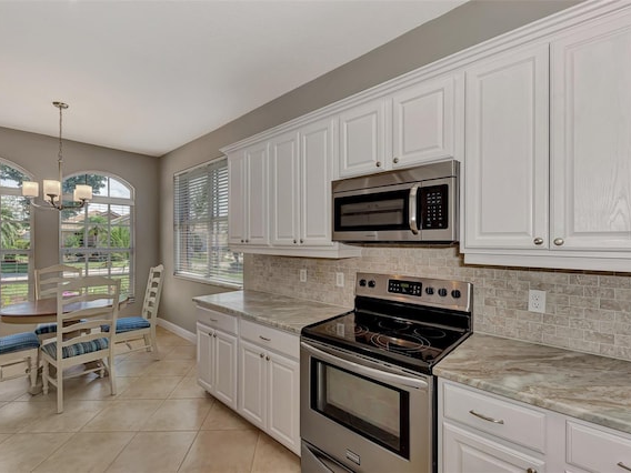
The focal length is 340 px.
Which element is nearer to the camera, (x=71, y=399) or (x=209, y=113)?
(x=71, y=399)

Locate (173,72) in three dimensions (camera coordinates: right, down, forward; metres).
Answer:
(-1.16, -1.34, 2.70)

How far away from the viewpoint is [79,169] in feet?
14.9

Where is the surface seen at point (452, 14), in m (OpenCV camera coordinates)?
(0.82, -1.33, 2.03)

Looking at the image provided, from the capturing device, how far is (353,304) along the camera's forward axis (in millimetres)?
2470

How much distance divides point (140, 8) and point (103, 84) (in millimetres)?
1263

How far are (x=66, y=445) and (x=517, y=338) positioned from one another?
117 inches

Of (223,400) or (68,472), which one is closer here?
(68,472)

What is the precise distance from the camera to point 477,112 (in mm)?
1609

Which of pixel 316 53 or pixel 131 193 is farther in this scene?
pixel 131 193

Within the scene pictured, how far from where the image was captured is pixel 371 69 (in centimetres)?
247

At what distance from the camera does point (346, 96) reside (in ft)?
8.63

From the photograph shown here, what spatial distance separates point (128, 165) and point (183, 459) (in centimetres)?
431

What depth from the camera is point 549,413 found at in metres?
1.17

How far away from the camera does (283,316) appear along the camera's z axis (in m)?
2.29

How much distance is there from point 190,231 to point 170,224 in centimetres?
57

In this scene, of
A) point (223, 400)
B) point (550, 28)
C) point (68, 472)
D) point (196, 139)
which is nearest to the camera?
point (550, 28)

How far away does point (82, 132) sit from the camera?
415 centimetres

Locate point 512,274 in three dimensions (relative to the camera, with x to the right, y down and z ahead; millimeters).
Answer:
(1027, 200, 1774)

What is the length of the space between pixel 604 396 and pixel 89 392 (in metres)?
3.71

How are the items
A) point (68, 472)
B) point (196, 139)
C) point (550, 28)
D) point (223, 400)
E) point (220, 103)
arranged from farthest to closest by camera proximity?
point (196, 139), point (220, 103), point (223, 400), point (68, 472), point (550, 28)

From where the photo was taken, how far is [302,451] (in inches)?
79.0

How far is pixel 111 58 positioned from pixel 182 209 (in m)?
2.63
